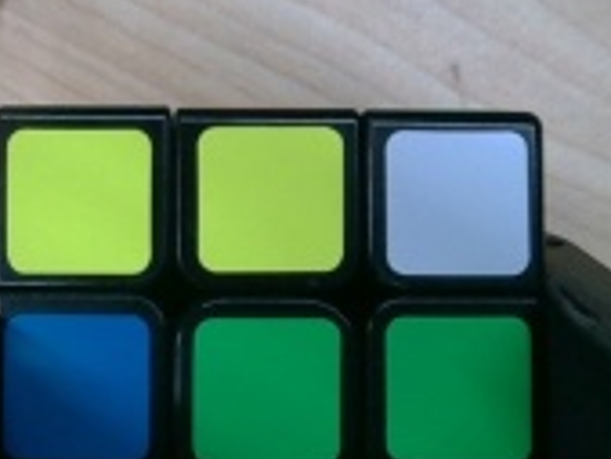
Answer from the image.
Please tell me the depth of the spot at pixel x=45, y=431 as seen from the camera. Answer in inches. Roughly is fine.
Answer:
3 in
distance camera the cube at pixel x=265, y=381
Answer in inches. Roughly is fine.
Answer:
3 in
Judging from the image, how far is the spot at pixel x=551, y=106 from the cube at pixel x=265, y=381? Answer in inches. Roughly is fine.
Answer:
4 in
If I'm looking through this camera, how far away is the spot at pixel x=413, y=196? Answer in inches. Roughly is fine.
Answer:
3 in
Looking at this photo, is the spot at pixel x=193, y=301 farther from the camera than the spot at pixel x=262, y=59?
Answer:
no
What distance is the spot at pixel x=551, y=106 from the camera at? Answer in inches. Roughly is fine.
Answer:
7 in
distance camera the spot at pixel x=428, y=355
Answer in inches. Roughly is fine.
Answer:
3 in
